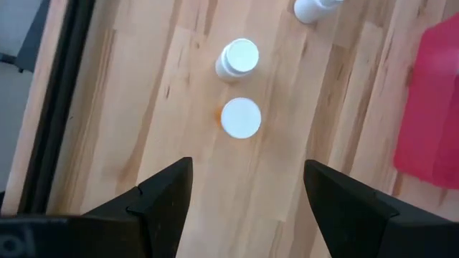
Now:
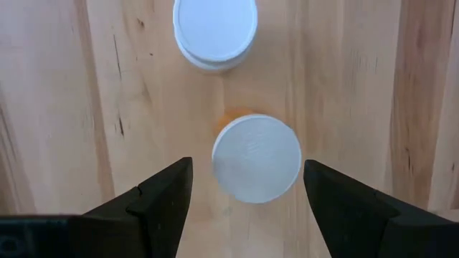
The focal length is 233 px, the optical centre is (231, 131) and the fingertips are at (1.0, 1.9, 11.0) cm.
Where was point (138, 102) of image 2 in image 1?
[182, 81]
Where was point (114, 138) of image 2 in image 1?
[162, 96]
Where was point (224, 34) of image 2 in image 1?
[244, 62]
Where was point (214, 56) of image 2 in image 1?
[238, 68]
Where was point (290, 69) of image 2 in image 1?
[264, 92]
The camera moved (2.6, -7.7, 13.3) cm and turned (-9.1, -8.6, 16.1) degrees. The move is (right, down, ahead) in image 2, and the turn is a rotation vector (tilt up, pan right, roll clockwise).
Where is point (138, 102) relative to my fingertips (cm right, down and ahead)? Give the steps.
In image 1: (182, 81)
Lens distortion: small
Corrected for the turn = (182, 81) rotated by (9.1, 8.6, -16.1) degrees = (199, 54)
Parallax in x = 199 - 138 = 61 px
Pixels from centre = 199 - 231 = -32 px
Depth = (focal length * move right - pixels from centre * move ahead) / parallax = (233 * 2.6 - (-32) * 13.3) / 61 = (605.8 - (-425.6)) / 61 = 1031.4 / 61 = 16.9 cm
Right of the camera = (x - centre x) * depth / focal length = (138 - 231) * 16.9 / 233 = -6.7 cm
Down from the camera = (y - centre y) * depth / focal length = (102 - 131) * 16.9 / 233 = -2.1 cm
From the fingertips = (right, down, depth) - fingertips = (-6.7, -2.1, 16.9) - (1.0, 1.9, 11.0) = (-7.7, -4.0, 5.9) cm
Would the fingertips close on that exact spot? no
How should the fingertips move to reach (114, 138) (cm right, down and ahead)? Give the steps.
In image 1: (162, 96)
Lens distortion: small
Corrected for the turn = (162, 96) rotated by (9.1, 8.6, -16.1) degrees = (185, 75)
Parallax in x = 185 - 114 = 71 px
Pixels from centre = 185 - 231 = -46 px
Depth = (focal length * move right - pixels from centre * move ahead) / parallax = (233 * 2.6 - (-46) * 13.3) / 71 = (605.8 - (-611.8)) / 71 = 1217.6 / 71 = 17.1 cm
Right of the camera = (x - centre x) * depth / focal length = (114 - 231) * 17.1 / 233 = -8.6 cm
Down from the camera = (y - centre y) * depth / focal length = (138 - 131) * 17.1 / 233 = 0.5 cm
From the fingertips = (right, down, depth) - fingertips = (-8.6, 0.5, 17.1) - (1.0, 1.9, 11.0) = (-9.6, -1.4, 6.1) cm
Would the fingertips close on that exact spot? no
